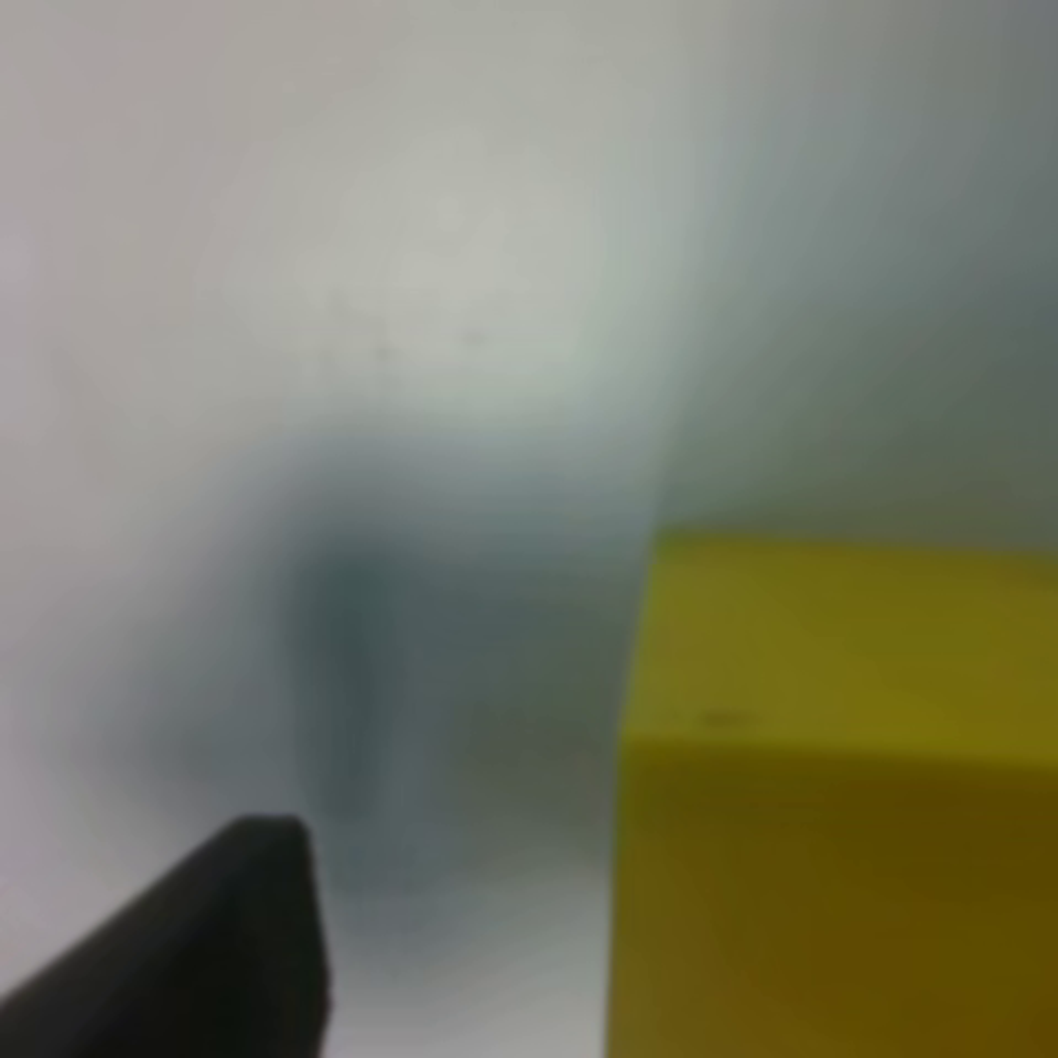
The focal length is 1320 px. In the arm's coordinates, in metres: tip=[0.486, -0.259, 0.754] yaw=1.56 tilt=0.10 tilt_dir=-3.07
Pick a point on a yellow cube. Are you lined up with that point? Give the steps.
Yellow cube: pixel (915, 794)
Going straight down, the gripper lands at: (752, 878)
Error right in the image: about 0.011 m
Error up in the image: about 0.017 m
Image right, in the arm's axes = (cos(yaw), sin(yaw)) = (cos(1.56), sin(1.56)) = (0.011, 1.000)
Image up, in the arm's axes = (-sin(yaw), cos(yaw)) = (-1.000, 0.011)
Move = error right * image right + error up * image up = 0.011 * (0.011, 1.000) + 0.017 * (-1.000, 0.011) = (-0.017, 0.011) m
Goal = tip + move = (0.486, -0.259) + (-0.017, 0.011) = (0.469, -0.248) m
Distance to move = sqrt((-0.017)^2 + 0.011^2) = 0.02025 m
Lined up (within 0.02 m)? 0.02025 >= 0.02, so no
